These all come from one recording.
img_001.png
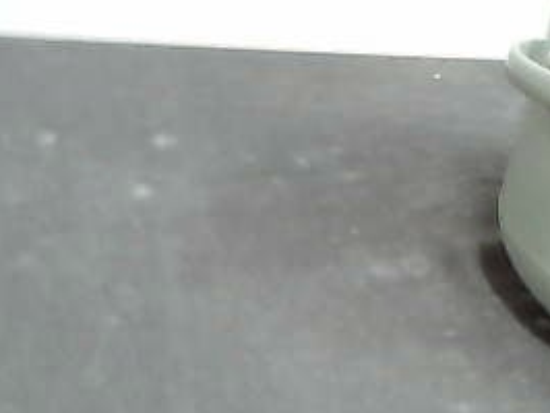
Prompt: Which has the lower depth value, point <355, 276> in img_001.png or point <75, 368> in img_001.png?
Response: point <75, 368> in img_001.png

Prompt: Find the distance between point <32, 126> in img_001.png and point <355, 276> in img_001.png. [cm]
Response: 23.3

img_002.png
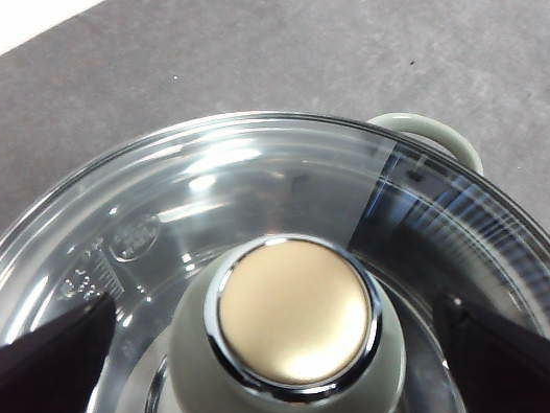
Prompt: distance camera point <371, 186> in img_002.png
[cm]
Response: 23.5

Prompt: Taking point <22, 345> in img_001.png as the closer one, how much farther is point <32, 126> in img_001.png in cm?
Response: 20.3

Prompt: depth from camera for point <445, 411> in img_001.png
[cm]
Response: 34.6

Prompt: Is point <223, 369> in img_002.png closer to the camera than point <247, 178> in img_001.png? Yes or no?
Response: Yes

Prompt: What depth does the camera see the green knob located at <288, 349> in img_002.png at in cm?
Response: 12.1

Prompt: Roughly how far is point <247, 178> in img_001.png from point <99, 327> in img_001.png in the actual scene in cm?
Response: 16.9

